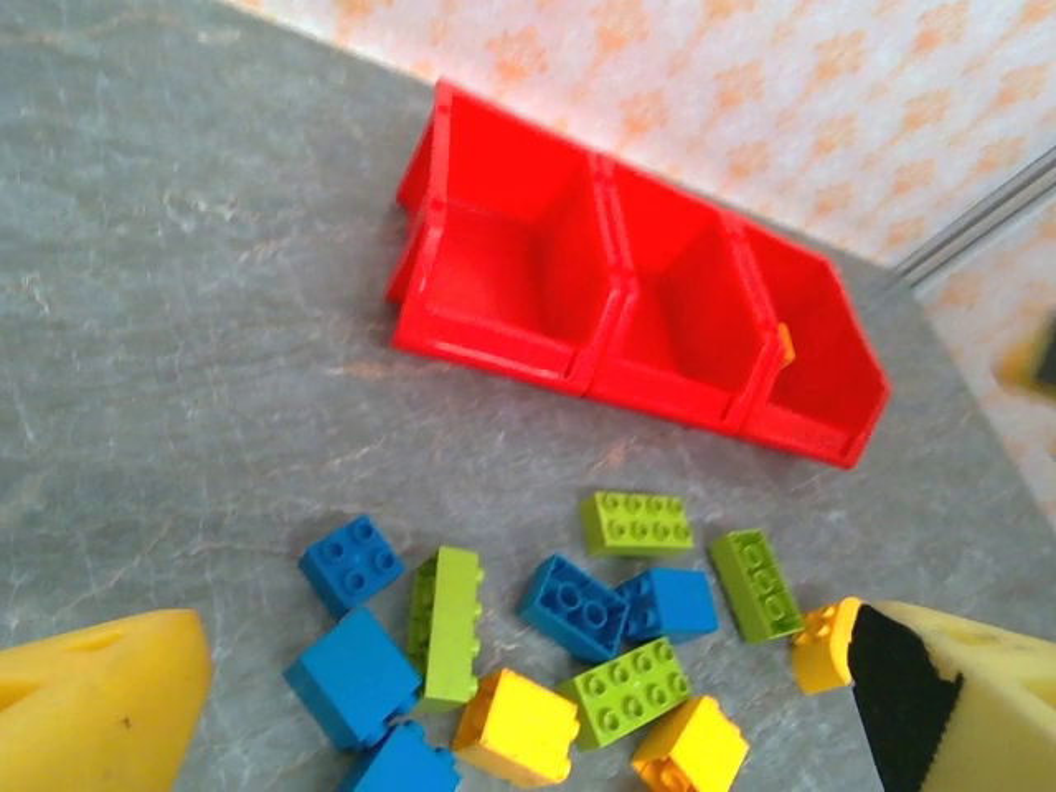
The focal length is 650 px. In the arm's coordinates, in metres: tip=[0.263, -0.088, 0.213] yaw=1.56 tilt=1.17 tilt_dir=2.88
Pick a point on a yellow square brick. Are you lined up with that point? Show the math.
Yellow square brick: pixel (518, 726)
Where the gripper would land if it went straight down: (254, 786)
Gap right in the picture ≈ 0.094 m
Gap up in the picture ≈ 0.023 m
Picture right, in the arm's axes = (cos(yaw), sin(yaw)) = (cos(1.56), sin(1.56)) = (0.011, 1.000)
Picture up, in the arm's axes = (-sin(yaw), cos(yaw)) = (-1.000, 0.011)
Move = gap right × picture right + gap up × picture up = 0.094 × (0.011, 1.000) + 0.023 × (-1.000, 0.011) = (-0.022, 0.094) m
Goal = tip + move = (0.263, -0.088) + (-0.022, 0.094) = (0.241, 0.006) m
Distance to move = √((-0.022)² + 0.094²) = 0.097 m
Lined up (within 0.02 m)? 0.097 ≥ 0.02, so no
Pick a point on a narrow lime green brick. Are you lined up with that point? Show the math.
Narrow lime green brick: pixel (624, 523)
Where the gripper would land if it went straight down: (254, 786)
Gap right in the picture ≈ 0.165 m
Gap up in the picture ≈ 0.135 m
Picture right, in the arm's axes = (cos(yaw), sin(yaw)) = (cos(1.56), sin(1.56)) = (0.011, 1.000)
Picture up, in the arm's axes = (-sin(yaw), cos(yaw)) = (-1.000, 0.011)
Move = gap right × picture right + gap up × picture up = 0.165 × (0.011, 1.000) + 0.135 × (-1.000, 0.011) = (-0.133, 0.166) m
Goal = tip + move = (0.263, -0.088) + (-0.133, 0.166) = (0.130, 0.078) m
Distance to move = √((-0.133)² + 0.166²) = 0.213 m
Lined up (within 0.02 m)? 0.213 ≥ 0.02, so no
